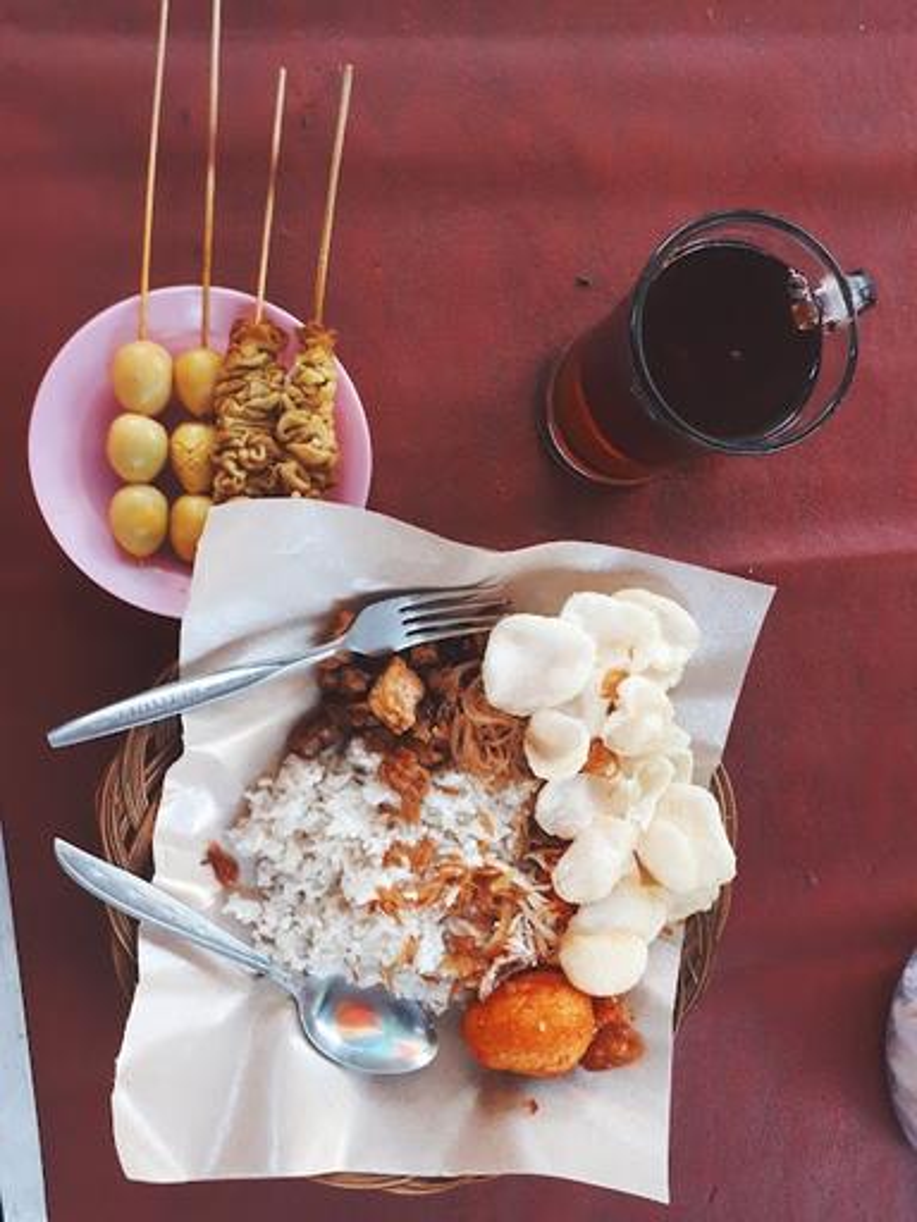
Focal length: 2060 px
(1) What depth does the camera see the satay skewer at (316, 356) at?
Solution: 809mm
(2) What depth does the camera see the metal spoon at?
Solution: 836mm
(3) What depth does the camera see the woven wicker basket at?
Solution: 813mm
